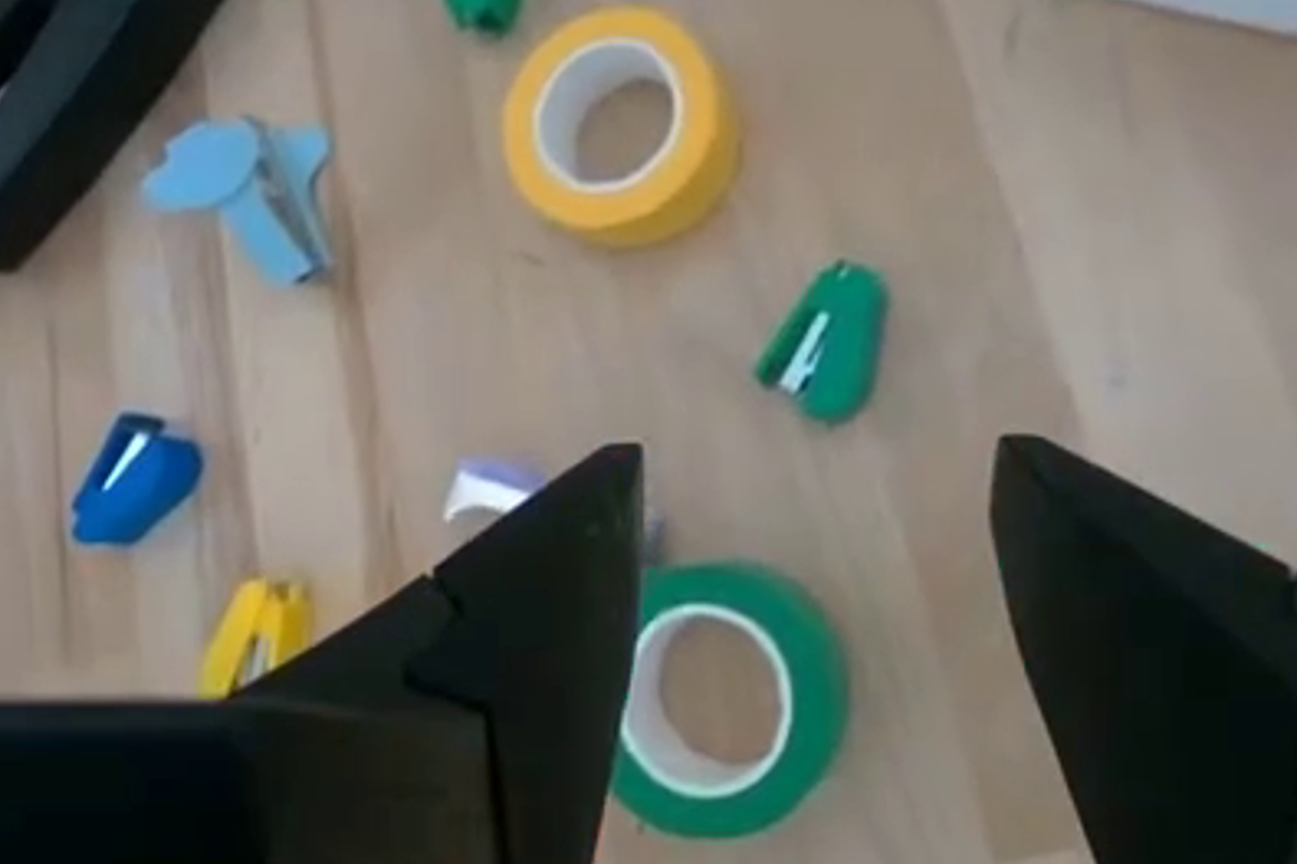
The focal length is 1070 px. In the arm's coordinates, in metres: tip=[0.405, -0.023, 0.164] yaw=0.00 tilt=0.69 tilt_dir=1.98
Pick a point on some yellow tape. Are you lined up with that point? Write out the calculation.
Yellow tape: pixel (618, 123)
Where the gripper would land if lowered straight down: (966, 543)
Offset right in the picture ≈ -0.090 m
Offset up in the picture ≈ 0.118 m
Picture right, in the arm's axes = (cos(yaw), sin(yaw)) = (cos(0.00), sin(0.00)) = (1.000, 0.000)
Picture up, in the arm's axes = (-sin(yaw), cos(yaw)) = (0.000, 1.000)
Move = offset right × picture right + offset up × picture up = -0.090 × (1.000, 0.000) + 0.118 × (0.000, 1.000) = (-0.090, 0.118) m
Target = tip + move = (0.405, -0.023) + (-0.090, 0.118) = (0.315, 0.095) m
Length of the move = √((-0.090)² + 0.118²) = 0.148 m
Lined up (within 0.02 m)? 0.148 ≥ 0.02, so no
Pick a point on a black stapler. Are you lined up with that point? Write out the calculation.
Black stapler: pixel (57, 44)
Where the gripper would land if lowered straight down: (966, 543)
Offset right in the picture ≈ -0.269 m
Offset up in the picture ≈ 0.154 m
Picture right, in the arm's axes = (cos(yaw), sin(yaw)) = (cos(0.00), sin(0.00)) = (1.000, 0.000)
Picture up, in the arm's axes = (-sin(yaw), cos(yaw)) = (0.000, 1.000)
Move = offset right × picture right + offset up × picture up = -0.269 × (1.000, 0.000) + 0.154 × (0.000, 1.000) = (-0.269, 0.154) m
Target = tip + move = (0.405, -0.023) + (-0.269, 0.154) = (0.136, 0.131) m
Length of the move = √((-0.269)² + 0.154²) = 0.310 m
Lined up (within 0.02 m)? 0.310 ≥ 0.02, so no
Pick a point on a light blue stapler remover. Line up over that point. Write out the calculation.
Light blue stapler remover: pixel (257, 195)
Where the gripper would land if lowered straight down: (966, 543)
Offset right in the picture ≈ -0.187 m
Offset up in the picture ≈ 0.096 m
Picture right, in the arm's axes = (cos(yaw), sin(yaw)) = (cos(0.00), sin(0.00)) = (1.000, 0.000)
Picture up, in the arm's axes = (-sin(yaw), cos(yaw)) = (0.000, 1.000)
Move = offset right × picture right + offset up × picture up = -0.187 × (1.000, 0.000) + 0.096 × (0.000, 1.000) = (-0.187, 0.096) m
Target = tip + move = (0.405, -0.023) + (-0.187, 0.096) = (0.218, 0.073) m
Length of the move = √((-0.187)² + 0.096²) = 0.210 m
Lined up already (within 0.02 m)? 0.210 ≥ 0.02, so no
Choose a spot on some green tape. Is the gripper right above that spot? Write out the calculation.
Green tape: pixel (727, 691)
Where the gripper would land if lowered straight down: (966, 543)
Offset right in the picture ≈ -0.061 m
Offset up in the picture ≈ -0.036 m
Picture right, in the arm's axes = (cos(yaw), sin(yaw)) = (cos(0.00), sin(0.00)) = (1.000, 0.000)
Picture up, in the arm's axes = (-sin(yaw), cos(yaw)) = (0.000, 1.000)
Move = offset right × picture right + offset up × picture up = -0.061 × (1.000, 0.000) + (-0.036) × (0.000, 1.000) = (-0.061, -0.036) m
Target = tip + move = (0.405, -0.023) + (-0.061, -0.036) = (0.344, -0.059) m
Length of the move = √((-0.061)² + (-0.036)²) = 0.071 m
Lined up (within 0.02 m)? 0.071 ≥ 0.02, so no
